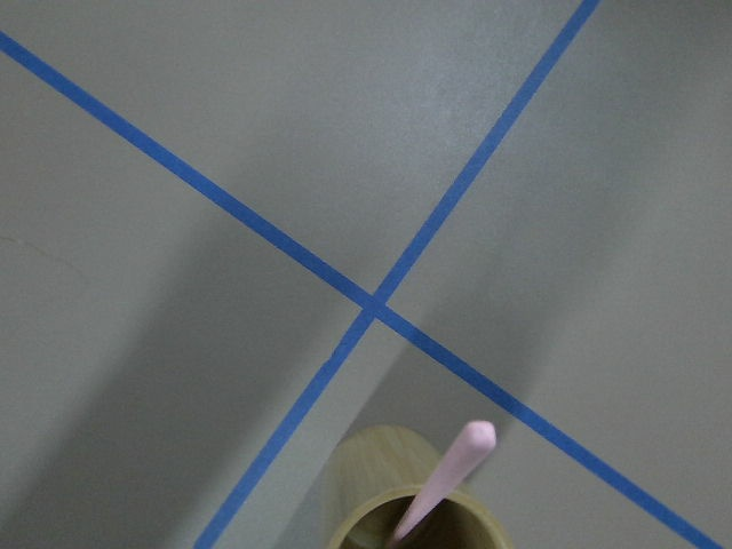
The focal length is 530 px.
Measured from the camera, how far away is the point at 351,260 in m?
0.34

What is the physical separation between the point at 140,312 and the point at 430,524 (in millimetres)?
219

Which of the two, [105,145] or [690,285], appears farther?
[690,285]

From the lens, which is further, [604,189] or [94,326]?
[604,189]

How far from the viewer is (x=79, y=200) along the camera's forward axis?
0.33m

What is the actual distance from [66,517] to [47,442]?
0.153 ft

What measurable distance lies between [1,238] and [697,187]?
45.5cm

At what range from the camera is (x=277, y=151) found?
34.2cm

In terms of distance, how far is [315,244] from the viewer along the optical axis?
0.34 metres

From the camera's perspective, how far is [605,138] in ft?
1.18

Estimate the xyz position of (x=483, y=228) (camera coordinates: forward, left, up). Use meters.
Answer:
(0.348, -0.076, 0.029)

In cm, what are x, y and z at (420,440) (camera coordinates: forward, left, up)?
(31.6, -3.2, -10.0)

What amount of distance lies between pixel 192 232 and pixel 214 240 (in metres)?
0.01

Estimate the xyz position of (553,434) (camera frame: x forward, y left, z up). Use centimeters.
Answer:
(34.1, -12.0, -10.4)

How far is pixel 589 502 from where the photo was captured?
340 mm

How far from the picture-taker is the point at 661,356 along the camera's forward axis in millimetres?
351

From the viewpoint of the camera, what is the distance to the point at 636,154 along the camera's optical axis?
0.36 meters

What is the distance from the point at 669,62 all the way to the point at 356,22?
0.720 ft

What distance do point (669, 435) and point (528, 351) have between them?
10.9 centimetres

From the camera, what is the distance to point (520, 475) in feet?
1.11
